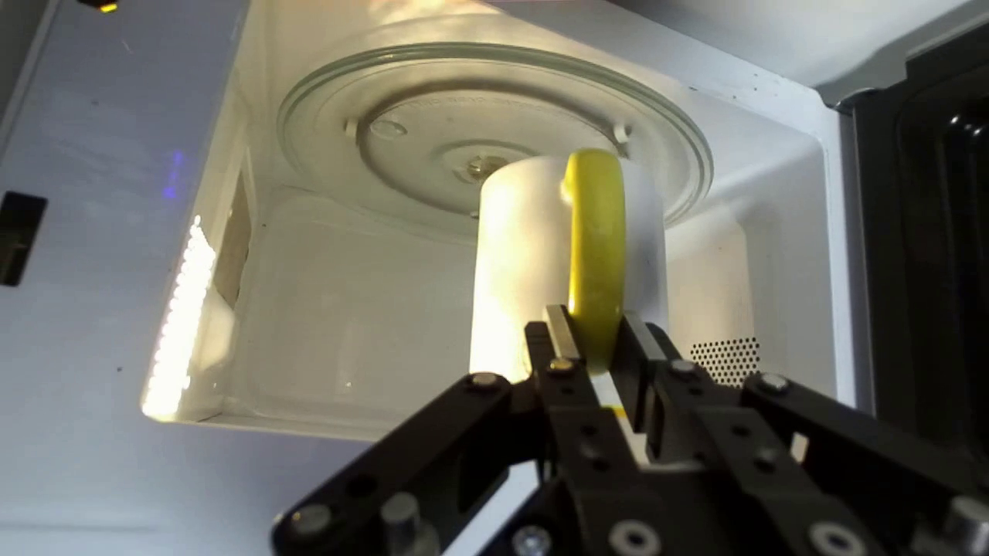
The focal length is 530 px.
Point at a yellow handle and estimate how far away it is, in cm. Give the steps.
Position in the image: (592, 180)
Opposite edges: (592, 150), (601, 372)
Apparent size = √((601 - 592)² + (372 - 150)²) = 222 px
Physical size ≈ 7.1 cm
Depth = focal length × physical size / apparent size = 530 × 7.1 / 222 = 17.0 cm
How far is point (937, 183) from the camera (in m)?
0.240
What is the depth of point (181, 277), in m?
0.163
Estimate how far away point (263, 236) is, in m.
0.419
